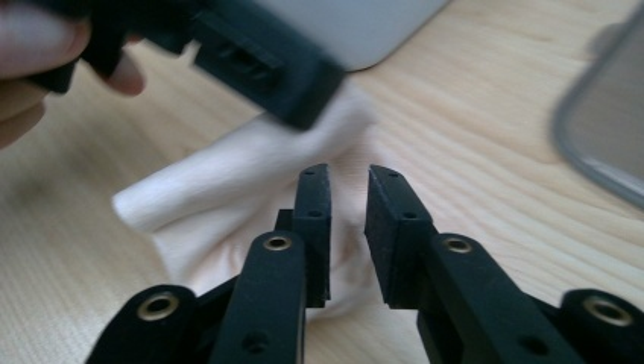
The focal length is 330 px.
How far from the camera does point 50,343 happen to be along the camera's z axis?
0.122 metres

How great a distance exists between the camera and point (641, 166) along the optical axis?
0.523ft

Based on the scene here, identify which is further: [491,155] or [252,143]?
[491,155]

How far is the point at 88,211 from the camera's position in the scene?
0.153 meters

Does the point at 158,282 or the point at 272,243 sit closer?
the point at 272,243

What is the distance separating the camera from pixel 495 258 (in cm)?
13.8

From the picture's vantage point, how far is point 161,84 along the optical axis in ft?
0.659

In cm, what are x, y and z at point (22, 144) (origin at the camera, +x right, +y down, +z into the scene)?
(-15.9, -2.0, 17.5)

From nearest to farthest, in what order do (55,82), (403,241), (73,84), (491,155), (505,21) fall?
1. (403,241)
2. (55,82)
3. (491,155)
4. (73,84)
5. (505,21)

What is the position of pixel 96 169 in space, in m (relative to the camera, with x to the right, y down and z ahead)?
(-0.114, -0.007, 0.166)

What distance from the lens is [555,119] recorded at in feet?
0.590

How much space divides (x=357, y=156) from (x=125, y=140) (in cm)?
12.9

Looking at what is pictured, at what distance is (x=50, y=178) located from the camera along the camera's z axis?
0.163 m

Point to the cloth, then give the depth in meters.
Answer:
(228,175), 0.101 meters

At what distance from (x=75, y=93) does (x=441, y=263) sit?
0.228 meters

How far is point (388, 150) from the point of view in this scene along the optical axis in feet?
0.558

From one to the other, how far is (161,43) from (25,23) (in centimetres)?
2.7

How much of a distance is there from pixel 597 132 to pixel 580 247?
71 mm
